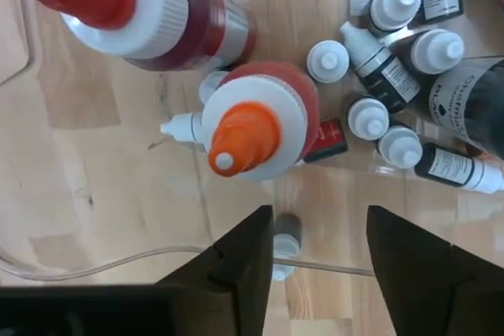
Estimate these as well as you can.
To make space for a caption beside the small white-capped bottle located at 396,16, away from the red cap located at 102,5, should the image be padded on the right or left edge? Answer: right
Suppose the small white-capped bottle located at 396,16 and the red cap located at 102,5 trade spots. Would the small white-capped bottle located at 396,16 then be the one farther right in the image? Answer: no
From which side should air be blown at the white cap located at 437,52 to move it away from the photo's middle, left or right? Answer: left
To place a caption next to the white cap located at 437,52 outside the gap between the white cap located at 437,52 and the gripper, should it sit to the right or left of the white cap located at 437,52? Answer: right
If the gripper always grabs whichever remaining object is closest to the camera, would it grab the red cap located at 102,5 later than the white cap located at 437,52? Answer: no
